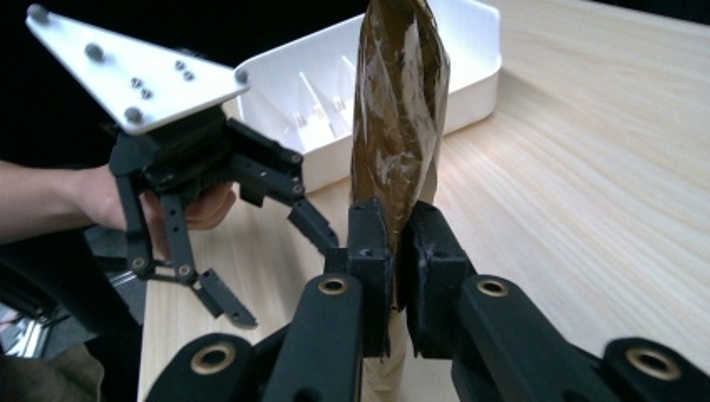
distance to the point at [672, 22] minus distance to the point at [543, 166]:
98 mm
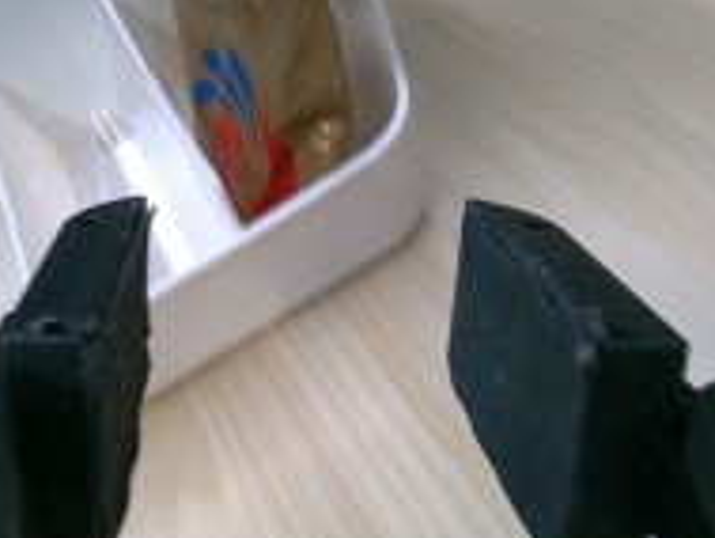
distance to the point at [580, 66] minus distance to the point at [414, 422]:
55 mm
